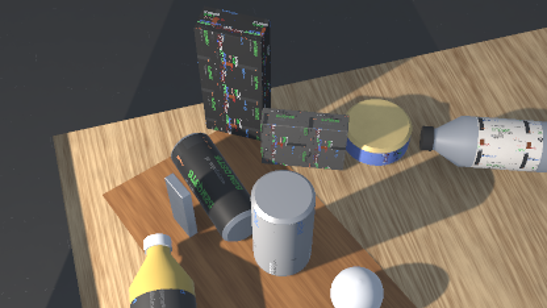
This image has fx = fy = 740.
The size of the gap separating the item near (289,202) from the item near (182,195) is 6.9 centimeters.
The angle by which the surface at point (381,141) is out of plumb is 89°.
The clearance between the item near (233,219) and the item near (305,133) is 4.5 centimeters.
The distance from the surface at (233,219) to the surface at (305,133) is 13.4 centimeters.
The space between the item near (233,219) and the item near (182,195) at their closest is 1.6 centimeters.
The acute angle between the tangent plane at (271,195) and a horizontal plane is 0°.
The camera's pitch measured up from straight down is 36°.
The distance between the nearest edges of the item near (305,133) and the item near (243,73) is 0.9 centimeters.
